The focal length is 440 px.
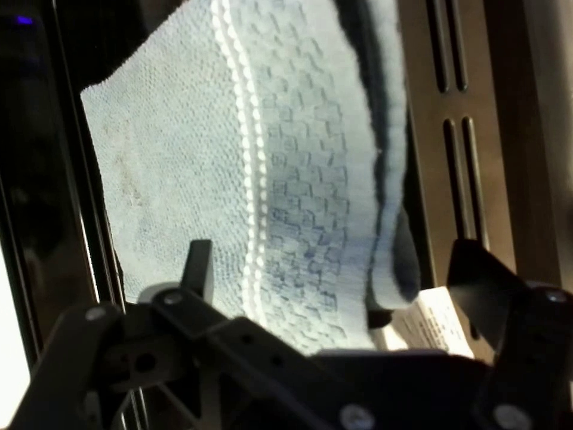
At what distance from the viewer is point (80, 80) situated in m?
0.599

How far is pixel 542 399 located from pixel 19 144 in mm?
652

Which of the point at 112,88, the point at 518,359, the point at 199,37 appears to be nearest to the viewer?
the point at 518,359

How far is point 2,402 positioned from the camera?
1.768ft

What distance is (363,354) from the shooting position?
99 mm

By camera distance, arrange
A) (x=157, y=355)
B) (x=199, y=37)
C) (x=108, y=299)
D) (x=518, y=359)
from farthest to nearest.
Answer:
(x=108, y=299)
(x=199, y=37)
(x=157, y=355)
(x=518, y=359)

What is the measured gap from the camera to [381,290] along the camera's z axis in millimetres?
144

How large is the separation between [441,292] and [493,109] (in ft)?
0.369

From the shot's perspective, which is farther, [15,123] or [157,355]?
[15,123]

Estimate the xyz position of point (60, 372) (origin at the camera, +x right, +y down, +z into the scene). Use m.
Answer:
(-0.045, 0.032, 0.084)

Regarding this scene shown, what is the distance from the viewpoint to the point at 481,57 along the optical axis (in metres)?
0.222

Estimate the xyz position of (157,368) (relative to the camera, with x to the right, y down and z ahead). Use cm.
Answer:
(-3.4, 4.1, 11.3)

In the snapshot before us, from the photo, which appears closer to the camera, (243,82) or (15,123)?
(243,82)

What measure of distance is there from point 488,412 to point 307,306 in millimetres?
89

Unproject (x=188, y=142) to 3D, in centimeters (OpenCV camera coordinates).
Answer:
(-5.5, -4.1, 24.3)

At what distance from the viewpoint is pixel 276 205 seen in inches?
6.97

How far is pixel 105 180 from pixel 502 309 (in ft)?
1.212

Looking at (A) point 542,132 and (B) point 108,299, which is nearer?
(A) point 542,132

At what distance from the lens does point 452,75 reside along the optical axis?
0.216 m

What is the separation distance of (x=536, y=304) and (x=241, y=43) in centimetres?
13.0

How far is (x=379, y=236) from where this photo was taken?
0.469ft

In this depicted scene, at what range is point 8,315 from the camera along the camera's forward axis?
53.4 cm

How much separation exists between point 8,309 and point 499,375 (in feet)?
1.990
